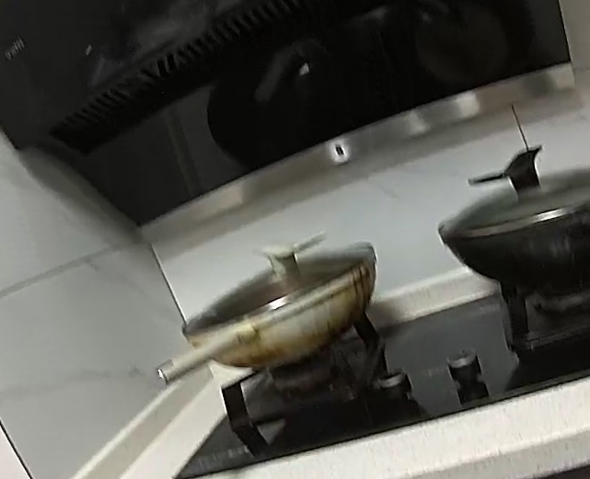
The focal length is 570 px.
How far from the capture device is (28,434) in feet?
2.405

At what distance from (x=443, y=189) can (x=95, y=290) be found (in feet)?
2.201

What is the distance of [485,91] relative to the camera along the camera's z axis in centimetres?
94.3

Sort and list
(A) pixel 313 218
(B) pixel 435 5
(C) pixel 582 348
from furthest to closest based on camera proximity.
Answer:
(A) pixel 313 218 → (B) pixel 435 5 → (C) pixel 582 348

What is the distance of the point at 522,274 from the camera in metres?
0.699

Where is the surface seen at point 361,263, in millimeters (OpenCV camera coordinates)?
(95, 34, 821)

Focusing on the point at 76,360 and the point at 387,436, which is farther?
the point at 76,360

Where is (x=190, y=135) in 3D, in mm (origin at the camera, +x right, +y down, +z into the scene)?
(-188, -194, 1019)

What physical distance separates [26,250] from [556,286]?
81.9cm

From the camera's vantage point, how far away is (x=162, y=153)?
3.417ft

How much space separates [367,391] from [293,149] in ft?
1.543

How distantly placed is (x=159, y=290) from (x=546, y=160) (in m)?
0.826

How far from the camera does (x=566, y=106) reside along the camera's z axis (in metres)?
0.969

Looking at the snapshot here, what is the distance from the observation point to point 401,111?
98.4 cm

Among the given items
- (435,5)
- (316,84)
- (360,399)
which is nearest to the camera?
(360,399)

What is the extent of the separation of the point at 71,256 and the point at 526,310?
0.772 meters

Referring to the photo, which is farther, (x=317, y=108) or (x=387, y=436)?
(x=317, y=108)

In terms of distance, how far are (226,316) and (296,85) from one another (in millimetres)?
415

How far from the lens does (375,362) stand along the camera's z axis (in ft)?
2.881

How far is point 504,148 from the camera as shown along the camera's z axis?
1.015 meters

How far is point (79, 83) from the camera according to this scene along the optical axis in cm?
84.2

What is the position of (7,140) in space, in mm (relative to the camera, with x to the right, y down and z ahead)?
(-509, -204, 929)

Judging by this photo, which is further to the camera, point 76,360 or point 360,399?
point 76,360
